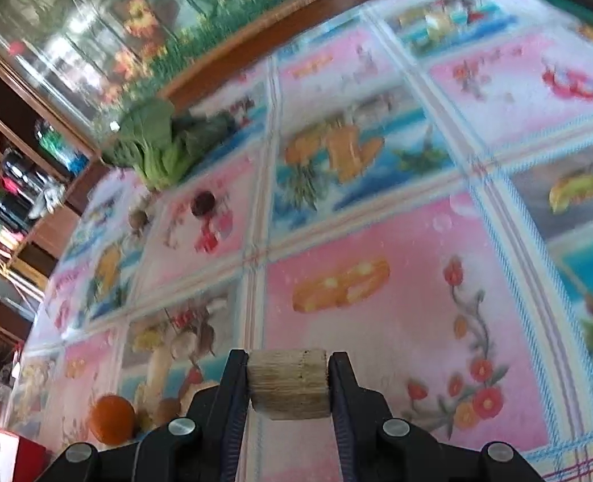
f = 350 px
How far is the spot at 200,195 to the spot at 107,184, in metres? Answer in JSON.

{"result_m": 0.408}

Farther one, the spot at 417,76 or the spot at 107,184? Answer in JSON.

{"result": "spot at 107,184"}

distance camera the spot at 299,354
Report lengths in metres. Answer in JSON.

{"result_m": 0.110}

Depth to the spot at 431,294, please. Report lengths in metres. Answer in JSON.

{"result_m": 0.139}

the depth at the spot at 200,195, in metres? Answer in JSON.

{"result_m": 0.282}

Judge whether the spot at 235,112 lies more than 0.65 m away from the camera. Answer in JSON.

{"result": false}

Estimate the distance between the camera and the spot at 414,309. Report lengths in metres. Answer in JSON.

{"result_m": 0.139}

